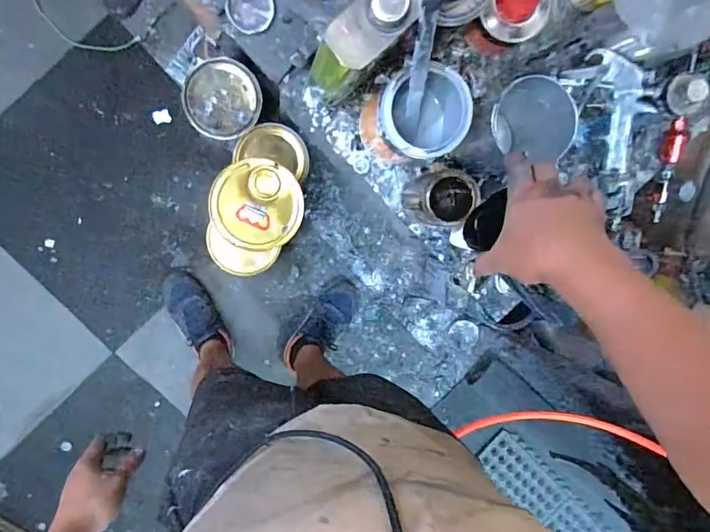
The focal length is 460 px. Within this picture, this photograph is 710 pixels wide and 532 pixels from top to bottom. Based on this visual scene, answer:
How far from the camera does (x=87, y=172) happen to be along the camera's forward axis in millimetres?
1101

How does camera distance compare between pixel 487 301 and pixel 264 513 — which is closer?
pixel 264 513

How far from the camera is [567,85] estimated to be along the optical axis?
0.660 m

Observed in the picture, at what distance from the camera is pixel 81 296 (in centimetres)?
113.8

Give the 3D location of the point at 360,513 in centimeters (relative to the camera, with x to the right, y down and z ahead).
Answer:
(0.2, 15.2, 28.2)

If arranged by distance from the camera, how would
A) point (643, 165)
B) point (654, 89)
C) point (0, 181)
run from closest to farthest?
point (654, 89), point (643, 165), point (0, 181)

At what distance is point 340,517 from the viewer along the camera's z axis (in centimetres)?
28.0

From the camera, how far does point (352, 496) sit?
11.77 inches

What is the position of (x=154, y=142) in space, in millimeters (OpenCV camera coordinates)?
(-501, -306, 1110)

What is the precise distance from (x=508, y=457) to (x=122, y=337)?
106.8 centimetres

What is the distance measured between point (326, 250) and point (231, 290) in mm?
270

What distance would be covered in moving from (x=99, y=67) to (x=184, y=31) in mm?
225

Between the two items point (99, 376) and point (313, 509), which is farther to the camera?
point (99, 376)

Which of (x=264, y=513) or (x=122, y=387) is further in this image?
(x=122, y=387)

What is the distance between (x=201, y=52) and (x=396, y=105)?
29.65 inches

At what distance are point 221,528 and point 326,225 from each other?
964 mm

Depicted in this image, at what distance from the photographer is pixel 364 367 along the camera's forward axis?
1.253m

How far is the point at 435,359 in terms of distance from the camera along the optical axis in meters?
1.299

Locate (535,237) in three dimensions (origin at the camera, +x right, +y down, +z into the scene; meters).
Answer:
(0.161, -0.026, 0.437)

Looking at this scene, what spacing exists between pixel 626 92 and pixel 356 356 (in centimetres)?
84.6

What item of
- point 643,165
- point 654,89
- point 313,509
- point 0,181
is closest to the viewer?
point 313,509

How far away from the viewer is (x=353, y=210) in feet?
4.046

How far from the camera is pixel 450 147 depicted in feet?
1.880
